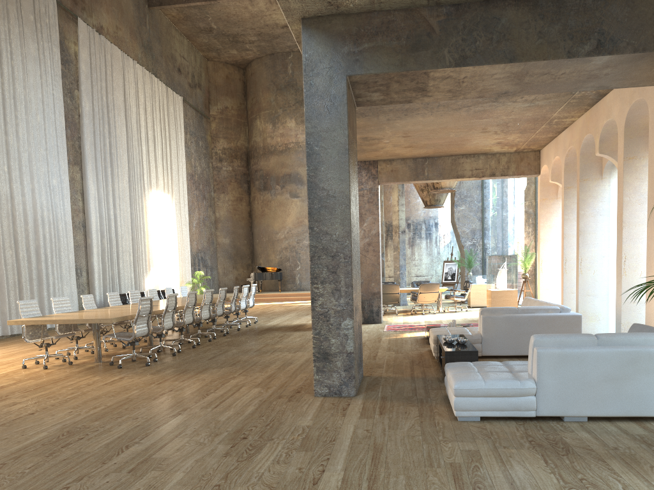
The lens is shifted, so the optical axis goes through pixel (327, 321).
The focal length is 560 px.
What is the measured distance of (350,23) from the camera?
555 centimetres

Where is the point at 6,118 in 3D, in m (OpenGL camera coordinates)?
(-7.36, 4.65, -12.89)

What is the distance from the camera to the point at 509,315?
25.9 feet

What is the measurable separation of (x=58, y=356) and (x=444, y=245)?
20.9 metres

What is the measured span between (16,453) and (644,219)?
8218mm

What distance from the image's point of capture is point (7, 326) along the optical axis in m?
12.7

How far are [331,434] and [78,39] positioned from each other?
16039 mm

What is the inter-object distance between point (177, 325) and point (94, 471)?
636 centimetres

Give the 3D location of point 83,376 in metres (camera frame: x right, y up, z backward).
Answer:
(-3.30, -0.76, -7.60)

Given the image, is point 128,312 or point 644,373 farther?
point 128,312

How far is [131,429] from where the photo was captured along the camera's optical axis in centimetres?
493

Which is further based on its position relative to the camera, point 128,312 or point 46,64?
point 46,64

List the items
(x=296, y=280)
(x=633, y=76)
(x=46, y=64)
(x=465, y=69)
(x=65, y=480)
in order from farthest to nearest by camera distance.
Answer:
1. (x=296, y=280)
2. (x=46, y=64)
3. (x=633, y=76)
4. (x=465, y=69)
5. (x=65, y=480)

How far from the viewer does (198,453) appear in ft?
13.8

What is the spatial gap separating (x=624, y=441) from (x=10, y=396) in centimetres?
629

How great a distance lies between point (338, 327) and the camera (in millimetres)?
5857

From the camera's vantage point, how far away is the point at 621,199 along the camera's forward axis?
8.05 m

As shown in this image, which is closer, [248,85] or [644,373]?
[644,373]

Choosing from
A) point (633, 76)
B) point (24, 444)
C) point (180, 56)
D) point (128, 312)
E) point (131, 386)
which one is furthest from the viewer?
point (180, 56)

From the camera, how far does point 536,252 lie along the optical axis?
21.3 meters

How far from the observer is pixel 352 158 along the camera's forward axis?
6.10 metres

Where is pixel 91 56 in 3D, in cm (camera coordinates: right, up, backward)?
(-692, 778, -1649)

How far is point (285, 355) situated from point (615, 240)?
906 inches
